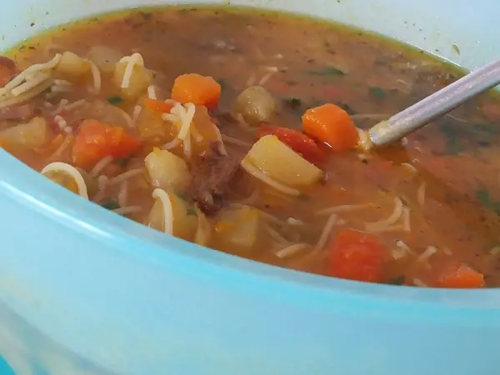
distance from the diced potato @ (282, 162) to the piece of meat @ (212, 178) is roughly 2.6 cm
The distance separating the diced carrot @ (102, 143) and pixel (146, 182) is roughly 1.9 cm.
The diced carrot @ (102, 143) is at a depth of 31.2 cm.
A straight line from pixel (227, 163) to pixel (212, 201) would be 1.8 cm long.
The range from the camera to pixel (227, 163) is 30.9 cm.
